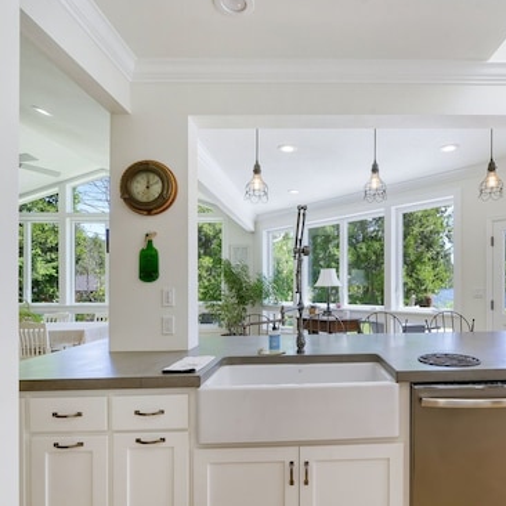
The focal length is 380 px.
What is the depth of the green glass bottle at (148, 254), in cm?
224.8
